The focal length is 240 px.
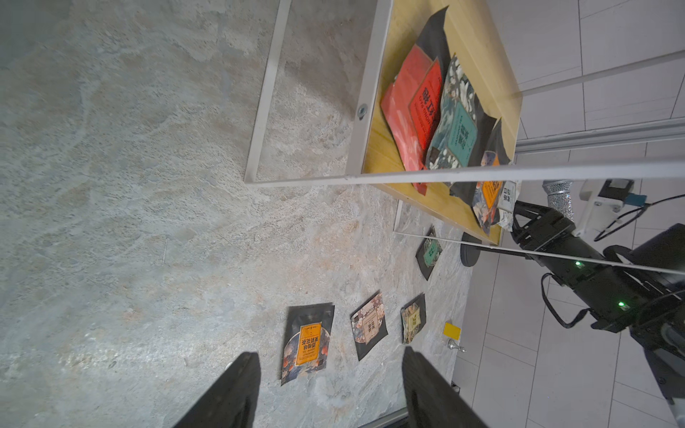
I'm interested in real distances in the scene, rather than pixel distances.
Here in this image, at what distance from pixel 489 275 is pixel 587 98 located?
0.468 m

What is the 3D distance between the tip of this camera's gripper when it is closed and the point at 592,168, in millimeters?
105

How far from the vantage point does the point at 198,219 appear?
22.8cm

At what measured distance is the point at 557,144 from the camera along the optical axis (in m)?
0.679

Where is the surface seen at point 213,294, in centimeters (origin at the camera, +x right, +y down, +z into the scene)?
(-12.1, 6.6, 24.3)

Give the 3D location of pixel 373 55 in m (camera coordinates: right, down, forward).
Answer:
(0.024, -0.093, 0.140)

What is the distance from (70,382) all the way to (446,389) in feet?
0.875

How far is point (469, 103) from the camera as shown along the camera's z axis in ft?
0.622

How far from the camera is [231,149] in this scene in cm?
24.2

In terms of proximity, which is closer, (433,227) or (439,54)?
(439,54)

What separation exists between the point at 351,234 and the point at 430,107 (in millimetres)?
225

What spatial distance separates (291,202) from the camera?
0.957 feet

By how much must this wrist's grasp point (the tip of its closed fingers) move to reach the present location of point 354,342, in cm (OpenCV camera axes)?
(3.6, 13.2, 29.8)

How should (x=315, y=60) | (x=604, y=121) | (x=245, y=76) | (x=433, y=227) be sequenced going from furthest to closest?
1. (x=604, y=121)
2. (x=433, y=227)
3. (x=315, y=60)
4. (x=245, y=76)

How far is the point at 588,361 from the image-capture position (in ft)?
1.846

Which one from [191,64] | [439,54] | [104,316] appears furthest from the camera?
[191,64]

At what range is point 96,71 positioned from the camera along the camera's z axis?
17.5cm

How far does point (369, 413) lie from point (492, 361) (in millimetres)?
470

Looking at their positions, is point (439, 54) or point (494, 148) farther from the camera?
point (494, 148)

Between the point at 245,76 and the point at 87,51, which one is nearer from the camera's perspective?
the point at 87,51

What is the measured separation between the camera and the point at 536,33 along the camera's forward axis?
1.463 feet

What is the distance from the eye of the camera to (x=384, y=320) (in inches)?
17.22

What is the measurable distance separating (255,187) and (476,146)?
0.219 metres

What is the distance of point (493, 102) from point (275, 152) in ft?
0.796

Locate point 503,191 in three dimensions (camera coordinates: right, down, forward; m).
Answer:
(0.205, -0.038, 0.287)

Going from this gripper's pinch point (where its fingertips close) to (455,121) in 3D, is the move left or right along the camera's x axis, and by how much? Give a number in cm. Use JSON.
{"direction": "right", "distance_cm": 9.1}

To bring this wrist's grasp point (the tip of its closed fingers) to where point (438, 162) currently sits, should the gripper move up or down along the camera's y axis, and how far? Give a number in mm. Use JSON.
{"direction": "up", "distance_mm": 93}
